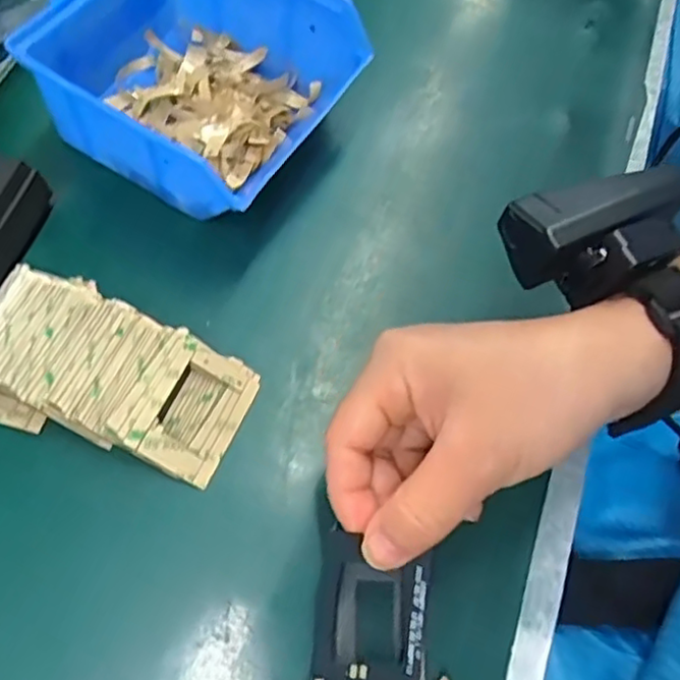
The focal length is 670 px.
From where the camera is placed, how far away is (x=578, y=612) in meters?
0.37

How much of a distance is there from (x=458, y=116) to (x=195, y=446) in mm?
233

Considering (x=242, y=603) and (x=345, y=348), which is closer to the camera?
(x=242, y=603)

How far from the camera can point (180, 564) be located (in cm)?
27.2

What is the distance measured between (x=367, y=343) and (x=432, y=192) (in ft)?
0.31

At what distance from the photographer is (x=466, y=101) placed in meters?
0.38

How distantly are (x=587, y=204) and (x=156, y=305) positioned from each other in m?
0.19

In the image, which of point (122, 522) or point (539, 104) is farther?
point (539, 104)

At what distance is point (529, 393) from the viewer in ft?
0.75

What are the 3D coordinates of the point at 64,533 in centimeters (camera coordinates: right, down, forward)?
(-11.2, 7.9, 27.2)

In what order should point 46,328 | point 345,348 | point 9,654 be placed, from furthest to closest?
1. point 345,348
2. point 46,328
3. point 9,654

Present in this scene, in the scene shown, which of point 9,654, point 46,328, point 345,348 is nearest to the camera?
point 9,654

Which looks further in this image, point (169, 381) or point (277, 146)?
point (277, 146)

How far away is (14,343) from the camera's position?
27.9cm

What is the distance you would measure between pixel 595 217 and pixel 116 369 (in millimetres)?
199

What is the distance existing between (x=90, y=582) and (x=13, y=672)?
0.127ft

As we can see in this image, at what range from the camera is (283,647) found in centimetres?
26.4

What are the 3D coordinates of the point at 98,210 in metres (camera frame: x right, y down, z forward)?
(-0.124, -0.067, 0.334)

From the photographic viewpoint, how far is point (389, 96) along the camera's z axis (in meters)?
0.39

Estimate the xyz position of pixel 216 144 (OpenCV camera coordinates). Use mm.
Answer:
(-61, -96, 320)

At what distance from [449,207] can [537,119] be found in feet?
0.27

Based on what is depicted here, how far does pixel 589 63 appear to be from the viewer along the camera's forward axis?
40.5 cm

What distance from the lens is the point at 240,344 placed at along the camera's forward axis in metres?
0.31
